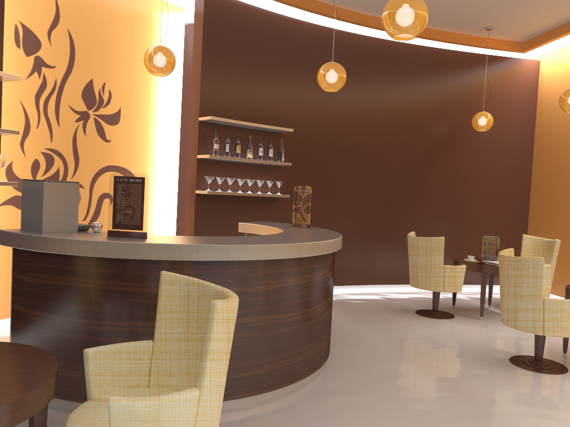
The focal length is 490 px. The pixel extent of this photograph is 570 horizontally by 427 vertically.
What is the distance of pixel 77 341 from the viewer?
301cm

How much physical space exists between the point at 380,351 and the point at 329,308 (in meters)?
0.95

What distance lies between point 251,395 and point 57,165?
11.6 ft

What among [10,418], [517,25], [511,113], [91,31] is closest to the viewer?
[10,418]

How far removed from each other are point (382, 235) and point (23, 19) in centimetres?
538

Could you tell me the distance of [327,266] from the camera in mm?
3835

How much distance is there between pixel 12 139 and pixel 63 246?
2647mm

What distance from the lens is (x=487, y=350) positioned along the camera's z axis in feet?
15.8

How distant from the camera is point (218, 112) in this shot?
6061 millimetres

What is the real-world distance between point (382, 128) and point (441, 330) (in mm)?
3242

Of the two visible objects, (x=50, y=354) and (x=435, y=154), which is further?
(x=435, y=154)

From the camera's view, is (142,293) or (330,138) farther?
(330,138)

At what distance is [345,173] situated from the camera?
723 centimetres

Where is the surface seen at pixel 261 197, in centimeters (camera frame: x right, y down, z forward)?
(-31, -21, 656)

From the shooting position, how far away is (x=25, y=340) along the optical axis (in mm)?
3158

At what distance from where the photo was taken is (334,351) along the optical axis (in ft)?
15.0

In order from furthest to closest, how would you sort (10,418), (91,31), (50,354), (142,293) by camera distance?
(91,31) > (142,293) > (50,354) > (10,418)

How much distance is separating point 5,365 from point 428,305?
5.70m

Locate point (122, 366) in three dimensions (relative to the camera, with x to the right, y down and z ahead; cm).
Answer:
(-77, 73, 235)

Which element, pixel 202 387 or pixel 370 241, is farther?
pixel 370 241

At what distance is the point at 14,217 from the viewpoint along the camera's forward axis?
505cm

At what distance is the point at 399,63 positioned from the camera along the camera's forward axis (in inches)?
294

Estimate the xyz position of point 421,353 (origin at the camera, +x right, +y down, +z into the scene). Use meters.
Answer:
(1.27, 1.31, 4.61)
